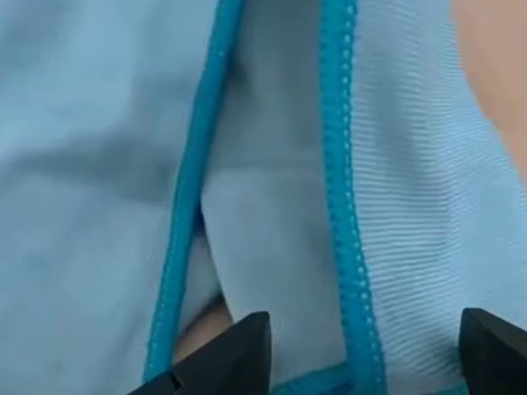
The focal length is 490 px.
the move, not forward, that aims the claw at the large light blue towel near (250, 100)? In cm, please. left by 3.0 cm, up by 4.6 cm
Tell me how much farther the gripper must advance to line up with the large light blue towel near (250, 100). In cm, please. about 4.9 cm
